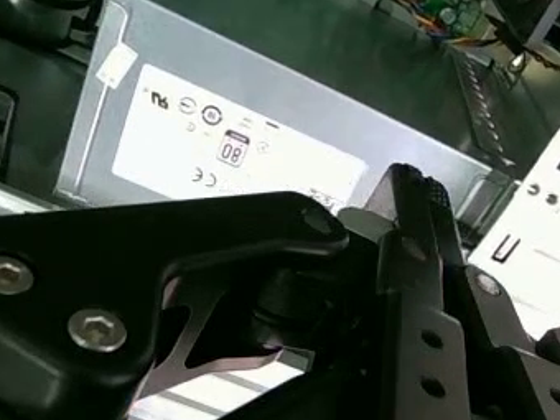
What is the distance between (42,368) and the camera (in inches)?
2.78

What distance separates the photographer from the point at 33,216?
90mm

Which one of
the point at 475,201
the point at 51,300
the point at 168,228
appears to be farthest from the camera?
the point at 475,201

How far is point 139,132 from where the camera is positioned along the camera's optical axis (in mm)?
224

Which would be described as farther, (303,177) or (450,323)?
(303,177)

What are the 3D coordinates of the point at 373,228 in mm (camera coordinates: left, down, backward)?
(-19, 4, -132)

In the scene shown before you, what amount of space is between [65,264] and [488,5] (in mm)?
253

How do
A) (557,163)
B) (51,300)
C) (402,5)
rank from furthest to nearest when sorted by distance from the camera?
(402,5)
(557,163)
(51,300)

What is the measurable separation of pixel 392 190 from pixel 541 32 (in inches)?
3.23

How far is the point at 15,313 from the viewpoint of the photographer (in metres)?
0.074

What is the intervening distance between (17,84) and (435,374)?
30.5cm

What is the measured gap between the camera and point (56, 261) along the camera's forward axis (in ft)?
0.277

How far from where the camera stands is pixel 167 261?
9.2cm

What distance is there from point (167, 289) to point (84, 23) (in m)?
0.308

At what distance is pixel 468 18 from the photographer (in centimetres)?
32.3

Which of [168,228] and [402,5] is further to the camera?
[402,5]

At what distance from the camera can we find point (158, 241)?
95mm

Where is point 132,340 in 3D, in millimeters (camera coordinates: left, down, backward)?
(17, 15, -77)

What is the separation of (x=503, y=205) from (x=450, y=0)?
15.4 cm

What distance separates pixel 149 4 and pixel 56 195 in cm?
7.9

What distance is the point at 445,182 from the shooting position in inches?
8.52

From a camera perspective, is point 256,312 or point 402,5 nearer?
point 256,312

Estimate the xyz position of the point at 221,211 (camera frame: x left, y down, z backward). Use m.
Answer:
(0.009, 0.000, -0.108)
